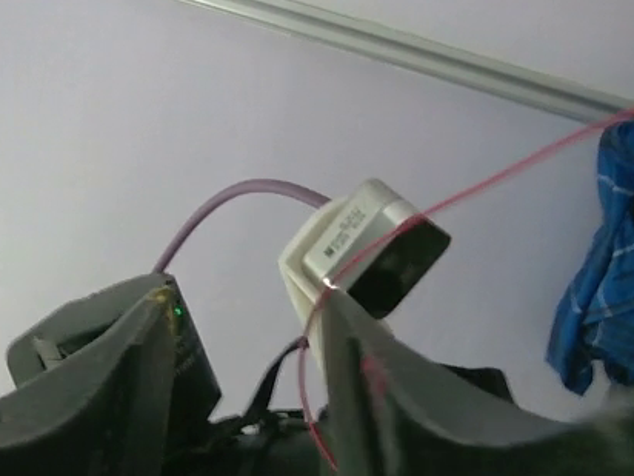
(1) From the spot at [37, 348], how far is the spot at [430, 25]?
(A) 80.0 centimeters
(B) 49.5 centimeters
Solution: B
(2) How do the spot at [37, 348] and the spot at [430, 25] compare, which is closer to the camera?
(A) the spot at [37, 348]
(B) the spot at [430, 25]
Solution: A
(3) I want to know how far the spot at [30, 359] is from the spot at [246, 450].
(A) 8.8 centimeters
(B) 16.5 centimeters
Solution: A
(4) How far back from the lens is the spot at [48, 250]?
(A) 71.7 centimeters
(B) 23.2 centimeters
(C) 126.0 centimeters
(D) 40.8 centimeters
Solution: A
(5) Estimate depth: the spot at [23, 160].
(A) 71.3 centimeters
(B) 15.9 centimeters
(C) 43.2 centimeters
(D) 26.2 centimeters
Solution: A
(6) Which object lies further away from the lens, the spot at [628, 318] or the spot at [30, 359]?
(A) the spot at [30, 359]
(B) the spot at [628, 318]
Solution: B
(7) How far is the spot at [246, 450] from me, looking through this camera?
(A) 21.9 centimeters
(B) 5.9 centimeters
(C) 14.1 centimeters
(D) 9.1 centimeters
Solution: A
